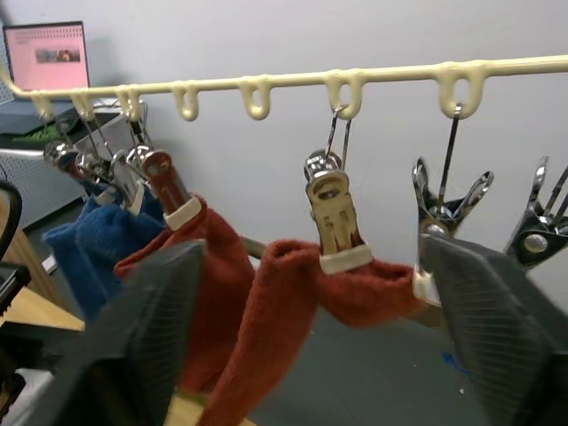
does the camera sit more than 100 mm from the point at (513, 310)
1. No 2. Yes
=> 1. No
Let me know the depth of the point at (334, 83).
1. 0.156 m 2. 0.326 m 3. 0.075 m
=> 1. 0.156 m
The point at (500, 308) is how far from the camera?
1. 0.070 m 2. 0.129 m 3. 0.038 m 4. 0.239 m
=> 1. 0.070 m
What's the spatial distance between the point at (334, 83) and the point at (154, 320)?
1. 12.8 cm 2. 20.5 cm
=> 1. 12.8 cm
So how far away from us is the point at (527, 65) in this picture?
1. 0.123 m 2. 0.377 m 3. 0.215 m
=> 1. 0.123 m
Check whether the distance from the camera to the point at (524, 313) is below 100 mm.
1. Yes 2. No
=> 1. Yes
